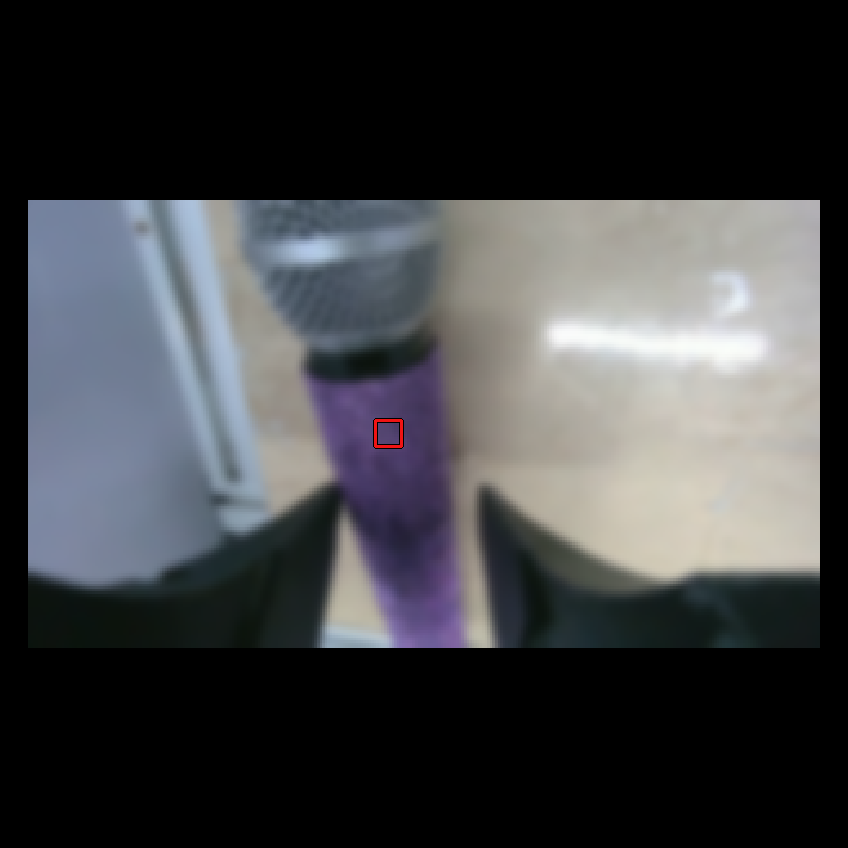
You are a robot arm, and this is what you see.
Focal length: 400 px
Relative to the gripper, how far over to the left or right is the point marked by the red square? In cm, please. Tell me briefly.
It comes to 0.3 centimeters to the left.
